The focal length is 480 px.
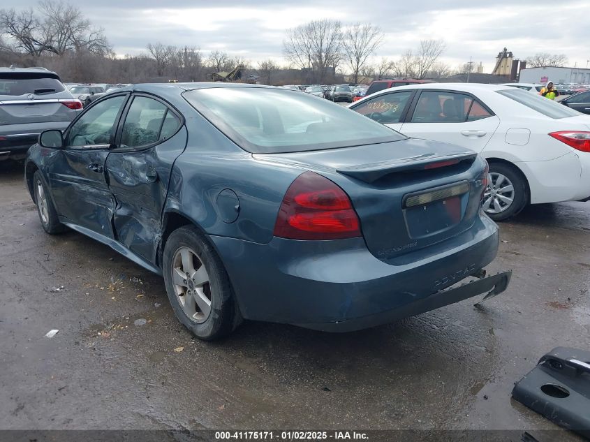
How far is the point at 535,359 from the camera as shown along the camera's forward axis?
286 centimetres

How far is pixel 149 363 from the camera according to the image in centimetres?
281

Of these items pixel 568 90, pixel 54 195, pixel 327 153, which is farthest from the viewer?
pixel 568 90

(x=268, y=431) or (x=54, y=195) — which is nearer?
(x=268, y=431)

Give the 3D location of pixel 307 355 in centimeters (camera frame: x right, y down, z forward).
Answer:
(8, 81, 290)

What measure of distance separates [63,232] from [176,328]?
257 cm

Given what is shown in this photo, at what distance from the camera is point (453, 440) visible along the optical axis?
2.21 meters

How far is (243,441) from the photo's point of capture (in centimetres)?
222

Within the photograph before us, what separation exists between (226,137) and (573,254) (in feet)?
12.0

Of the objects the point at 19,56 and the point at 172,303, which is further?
the point at 19,56

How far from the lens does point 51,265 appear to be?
4.30 metres

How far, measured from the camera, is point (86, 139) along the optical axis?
411 centimetres

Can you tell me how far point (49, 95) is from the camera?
323 inches

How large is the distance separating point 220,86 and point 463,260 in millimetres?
2120

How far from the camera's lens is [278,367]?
9.09 ft

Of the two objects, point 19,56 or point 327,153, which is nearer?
point 327,153

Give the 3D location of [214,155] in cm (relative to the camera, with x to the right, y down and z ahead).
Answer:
(-47, -38, 279)

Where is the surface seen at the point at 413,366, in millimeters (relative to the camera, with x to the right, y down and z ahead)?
(686, 840, 2775)

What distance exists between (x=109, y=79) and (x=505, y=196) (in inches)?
2121

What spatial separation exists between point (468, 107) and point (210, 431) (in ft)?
16.3

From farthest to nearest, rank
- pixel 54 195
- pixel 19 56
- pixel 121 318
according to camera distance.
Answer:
pixel 19 56 → pixel 54 195 → pixel 121 318

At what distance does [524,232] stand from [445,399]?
344 centimetres

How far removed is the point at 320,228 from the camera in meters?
2.32
